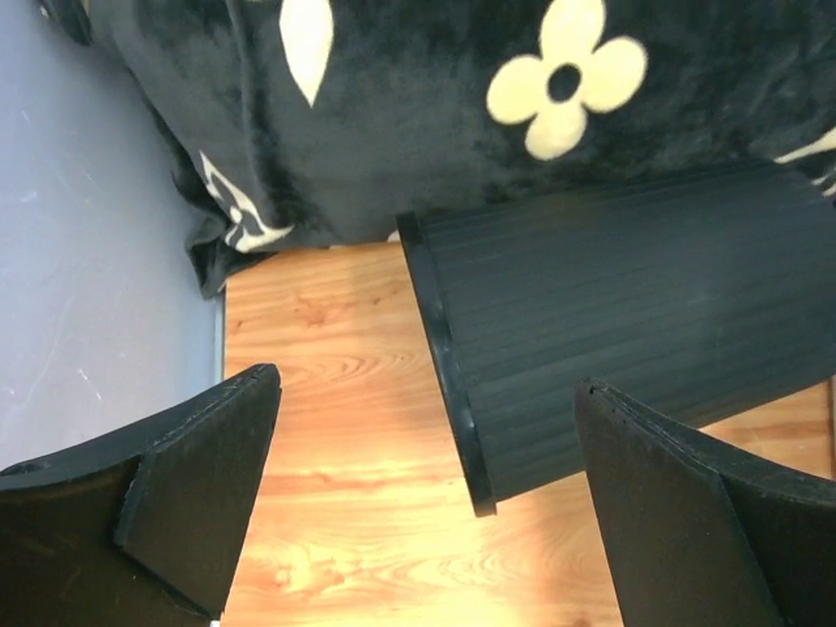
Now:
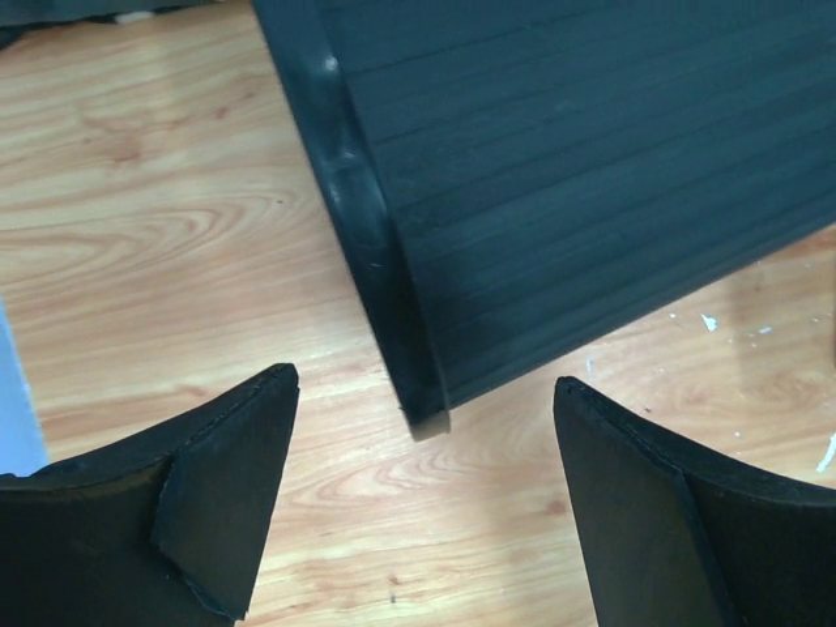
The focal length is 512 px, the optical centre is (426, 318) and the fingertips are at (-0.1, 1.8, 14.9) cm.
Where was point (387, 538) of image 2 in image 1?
[439, 623]
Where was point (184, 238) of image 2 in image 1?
[339, 374]
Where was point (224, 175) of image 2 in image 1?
[371, 338]
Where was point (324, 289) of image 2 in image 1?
[423, 418]
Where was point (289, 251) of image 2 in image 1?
[404, 390]
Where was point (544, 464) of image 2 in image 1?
[572, 583]
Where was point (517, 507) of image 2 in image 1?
[548, 618]
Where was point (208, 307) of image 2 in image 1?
[345, 421]
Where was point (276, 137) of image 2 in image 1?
[407, 318]
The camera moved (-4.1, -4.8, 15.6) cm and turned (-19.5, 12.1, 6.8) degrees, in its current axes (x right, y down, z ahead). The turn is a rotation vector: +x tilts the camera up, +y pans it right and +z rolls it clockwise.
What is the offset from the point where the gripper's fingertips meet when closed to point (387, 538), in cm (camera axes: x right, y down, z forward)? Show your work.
Same point in image 1: (439, 623)
Lens distortion: small
With the camera's turn undone = (439, 623) rotated by (19.5, -12.1, -6.8) degrees = (357, 425)
Disparity in y = 425 - 538 = -113 px
Pixels from centre = 425 - 318 = 107 px
Depth = (focal length * move down - pixels from centre * move ahead) / disparity = (512 * (-4.8) - 107 * 15.6) / (-113) = (-2457.6 - 1669.2) / (-113) = -4126.8 / (-113) = 36.5 cm
Right of the camera = (x - centre x) * depth / focal length = (387 - 426) * 36.5 / 512 = -2.8 cm
Down from the camera = (y - centre y) * depth / focal length = (538 - 318) * 36.5 / 512 = 15.7 cm
Offset = (right, down, depth) - fingertips = (-2.8, 15.7, 36.5) - (-0.1, 1.8, 14.9) = (-2.7, 13.9, 21.6) cm
Between the fingers? no
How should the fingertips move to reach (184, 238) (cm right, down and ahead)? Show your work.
Same point in image 1: (339, 374)
Lens distortion: small, but the parallax is too slight for a reliable depth
Depth: about 34.5 cm
Right of the camera = (x - centre x) * depth / focal length = (184 - 426) * 34.5 / 512 = -16.3 cm
Down from the camera = (y - centre y) * depth / focal length = (238 - 318) * 34.5 / 512 = -5.4 cm
Offset = (right, down, depth) - fingertips = (-16.3, -5.4, 34.5) - (-0.1, 1.8, 14.9) = (-16.2, -7.2, 19.6) cm
Between the fingers? no
